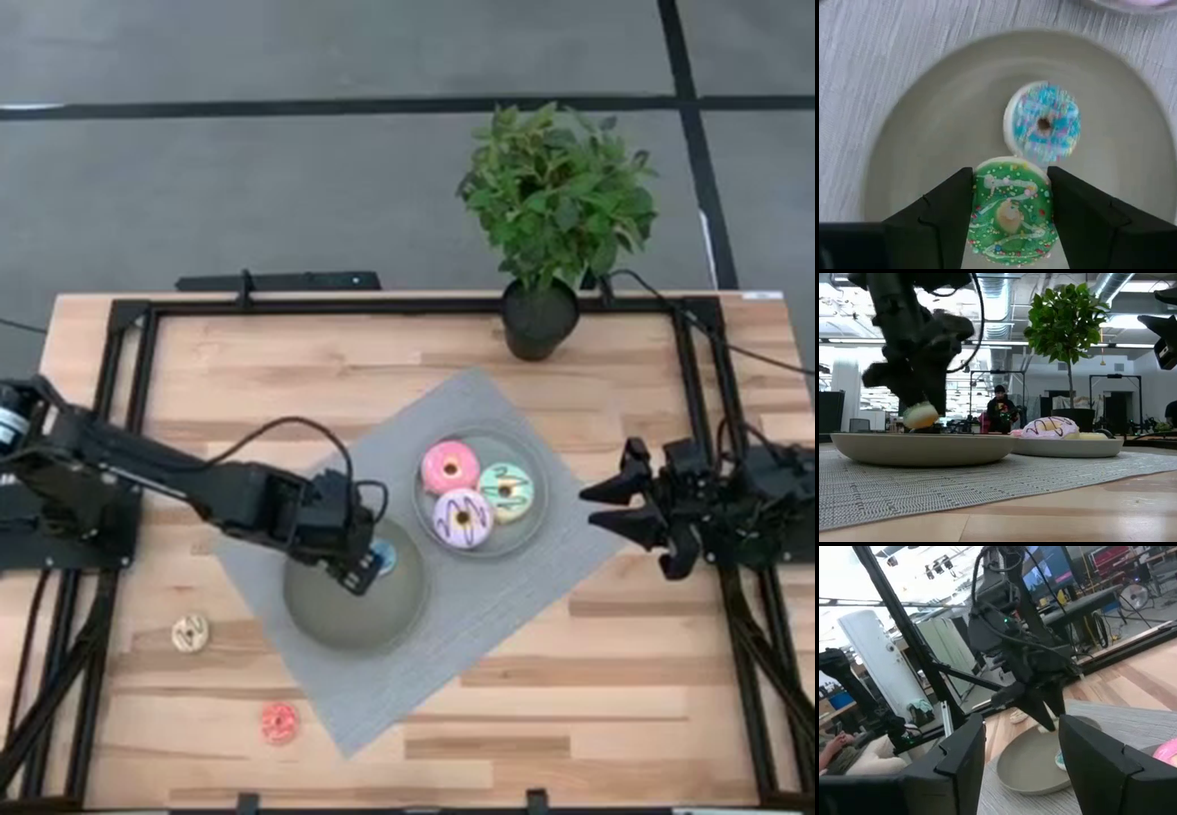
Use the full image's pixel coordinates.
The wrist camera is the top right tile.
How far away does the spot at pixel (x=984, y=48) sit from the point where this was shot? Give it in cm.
around 15.5 cm

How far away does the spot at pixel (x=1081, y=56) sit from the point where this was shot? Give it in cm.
around 15.3 cm

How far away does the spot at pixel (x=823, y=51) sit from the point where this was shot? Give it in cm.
around 13.2 cm

